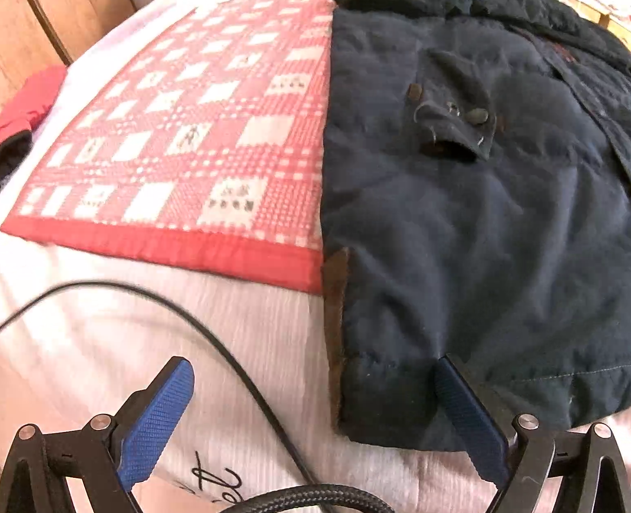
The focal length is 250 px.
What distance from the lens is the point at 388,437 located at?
0.086 metres

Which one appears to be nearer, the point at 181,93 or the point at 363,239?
the point at 363,239

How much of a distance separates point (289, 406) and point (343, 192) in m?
0.105

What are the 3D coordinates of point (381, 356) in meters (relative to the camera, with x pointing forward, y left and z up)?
(0.094, -0.026, -0.039)

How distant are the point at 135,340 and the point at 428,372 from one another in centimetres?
14.8

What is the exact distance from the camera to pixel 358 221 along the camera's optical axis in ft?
0.387

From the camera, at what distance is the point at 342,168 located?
0.446 feet

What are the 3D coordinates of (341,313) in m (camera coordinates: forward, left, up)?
(0.103, -0.011, -0.023)

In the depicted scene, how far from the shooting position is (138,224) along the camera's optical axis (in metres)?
0.142

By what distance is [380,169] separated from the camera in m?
0.132

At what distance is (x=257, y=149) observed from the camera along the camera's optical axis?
0.156m

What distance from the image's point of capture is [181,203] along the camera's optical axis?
0.473 ft

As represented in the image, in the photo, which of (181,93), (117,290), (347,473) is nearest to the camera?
(347,473)

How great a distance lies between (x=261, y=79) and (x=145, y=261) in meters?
0.185

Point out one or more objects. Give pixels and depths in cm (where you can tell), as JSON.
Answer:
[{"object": "black cable", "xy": [234, 363]}, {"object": "large navy padded jacket", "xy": [477, 221]}, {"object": "brown ribbed cuff", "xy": [336, 319], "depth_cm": 10.4}, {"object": "red-and-white checked blanket", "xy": [183, 127], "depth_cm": 17.8}]

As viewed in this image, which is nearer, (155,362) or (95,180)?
(155,362)

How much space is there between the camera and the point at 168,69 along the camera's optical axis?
0.245 metres

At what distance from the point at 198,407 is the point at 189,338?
35 mm
